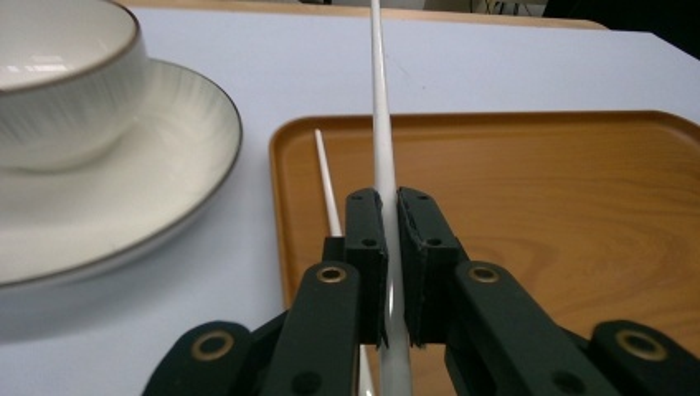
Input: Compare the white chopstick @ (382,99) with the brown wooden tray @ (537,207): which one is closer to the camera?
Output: Going with the white chopstick.
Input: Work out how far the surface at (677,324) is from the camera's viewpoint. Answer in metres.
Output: Depth: 0.186 m.
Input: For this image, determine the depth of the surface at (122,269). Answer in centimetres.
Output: Its depth is about 17.1 cm.
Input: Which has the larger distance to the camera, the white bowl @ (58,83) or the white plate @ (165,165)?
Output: My answer is the white plate.
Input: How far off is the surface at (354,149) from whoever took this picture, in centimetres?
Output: Close to 24.9 cm.
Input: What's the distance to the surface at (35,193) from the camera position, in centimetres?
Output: Depth: 18.7 cm.
